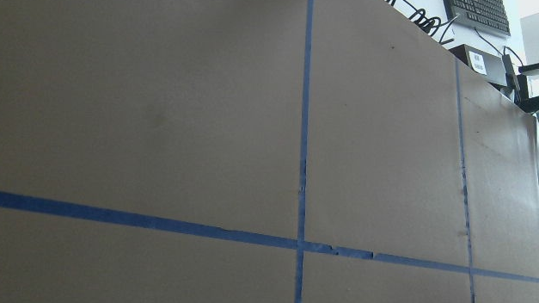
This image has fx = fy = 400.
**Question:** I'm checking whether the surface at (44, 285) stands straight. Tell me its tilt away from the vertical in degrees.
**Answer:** 90 deg

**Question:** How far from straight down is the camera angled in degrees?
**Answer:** 42 deg

